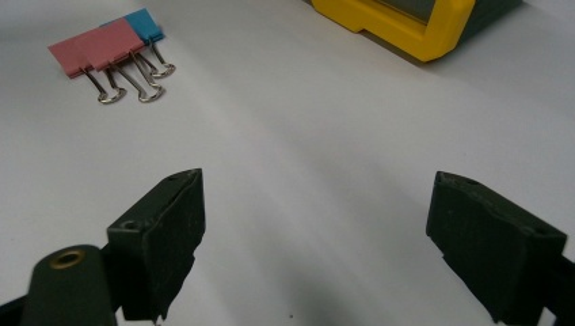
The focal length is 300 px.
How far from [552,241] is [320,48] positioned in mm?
212

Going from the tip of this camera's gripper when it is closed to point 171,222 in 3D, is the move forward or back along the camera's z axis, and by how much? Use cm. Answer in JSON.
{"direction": "back", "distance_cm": 3.8}

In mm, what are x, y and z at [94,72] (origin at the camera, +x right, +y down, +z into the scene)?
(-159, -76, 242)

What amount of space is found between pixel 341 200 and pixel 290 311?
0.203 ft

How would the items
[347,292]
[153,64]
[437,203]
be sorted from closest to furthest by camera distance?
[437,203], [347,292], [153,64]

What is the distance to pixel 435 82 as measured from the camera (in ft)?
0.681

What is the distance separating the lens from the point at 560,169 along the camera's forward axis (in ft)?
0.531

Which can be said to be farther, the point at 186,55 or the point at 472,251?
the point at 186,55

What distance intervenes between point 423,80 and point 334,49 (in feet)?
0.241

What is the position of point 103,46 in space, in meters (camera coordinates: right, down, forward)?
(-0.145, -0.093, 0.232)

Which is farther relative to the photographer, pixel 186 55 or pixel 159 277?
pixel 186 55

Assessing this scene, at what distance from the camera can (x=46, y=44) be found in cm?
27.4

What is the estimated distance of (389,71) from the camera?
0.217 meters

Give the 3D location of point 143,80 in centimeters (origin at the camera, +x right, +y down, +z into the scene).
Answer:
(-11.3, -6.6, 23.1)

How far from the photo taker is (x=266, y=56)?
0.239 meters

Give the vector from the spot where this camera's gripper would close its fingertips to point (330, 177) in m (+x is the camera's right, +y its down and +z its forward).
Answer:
(0.016, -0.001, 0.058)

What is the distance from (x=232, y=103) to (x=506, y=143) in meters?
0.176

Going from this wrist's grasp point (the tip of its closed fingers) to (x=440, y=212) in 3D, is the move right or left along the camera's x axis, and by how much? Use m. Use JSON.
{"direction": "right", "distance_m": 0.038}

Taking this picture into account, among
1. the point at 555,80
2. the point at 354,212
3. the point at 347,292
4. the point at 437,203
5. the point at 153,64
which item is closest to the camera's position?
the point at 437,203

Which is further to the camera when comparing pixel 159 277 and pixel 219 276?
pixel 219 276

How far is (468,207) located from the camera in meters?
0.079

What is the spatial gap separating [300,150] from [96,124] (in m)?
0.148

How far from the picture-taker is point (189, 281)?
14.3cm

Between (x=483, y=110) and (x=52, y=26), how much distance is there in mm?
390

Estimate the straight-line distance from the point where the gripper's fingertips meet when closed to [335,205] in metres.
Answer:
0.053

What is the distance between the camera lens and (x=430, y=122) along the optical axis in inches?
7.36

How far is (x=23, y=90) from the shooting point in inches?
9.34
